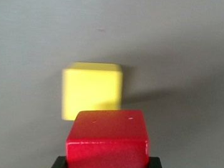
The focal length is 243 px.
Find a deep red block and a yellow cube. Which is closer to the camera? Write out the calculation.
Deep red block: pixel (108, 160), depth ≈ 14.7 cm
Yellow cube: pixel (92, 90), depth ≈ 23.3 cm
Depths: 14.7 < 23.3
Closer: deep red block
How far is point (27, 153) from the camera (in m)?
0.28
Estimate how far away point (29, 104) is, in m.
0.27
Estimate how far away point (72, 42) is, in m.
0.26
